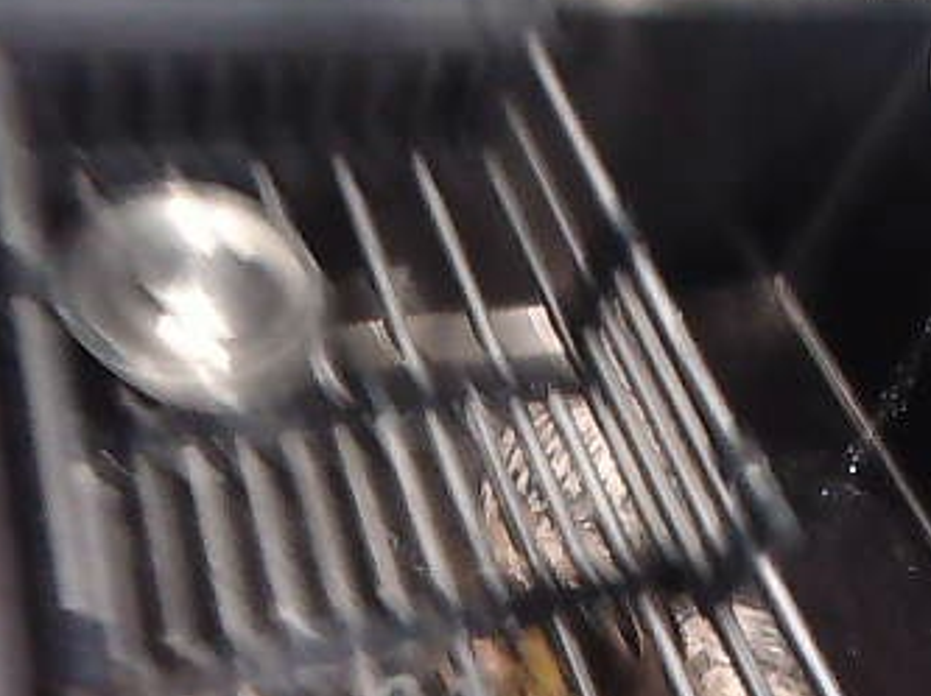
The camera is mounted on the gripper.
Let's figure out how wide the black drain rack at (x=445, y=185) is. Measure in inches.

7.8 in

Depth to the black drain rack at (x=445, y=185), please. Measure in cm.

51.4 cm

